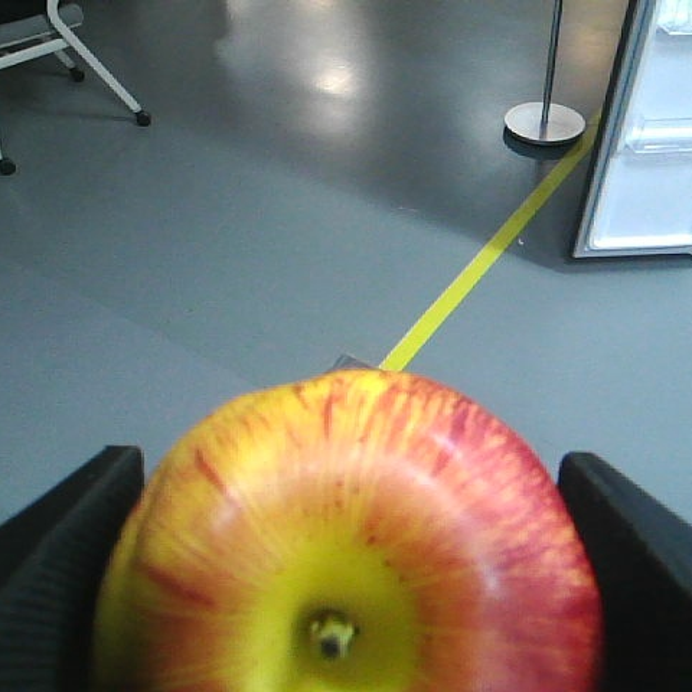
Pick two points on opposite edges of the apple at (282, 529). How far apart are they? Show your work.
Actual size ≈ 6.1 cm
Edge pixels: (123, 529), (574, 529)
Apparent size = 574 − 123 = 451 px
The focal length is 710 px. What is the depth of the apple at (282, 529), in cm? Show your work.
Depth = focal length × actual size ÷ apparent size = 710 × 6.1 ÷ 451 = 9.6 cm
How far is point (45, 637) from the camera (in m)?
0.08
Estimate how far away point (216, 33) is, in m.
3.20
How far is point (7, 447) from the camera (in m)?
1.57
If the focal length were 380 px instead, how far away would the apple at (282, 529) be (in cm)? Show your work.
Depth = focal length × actual size ÷ apparent size = 380 × 6.1 ÷ 451 = 5.1 cm
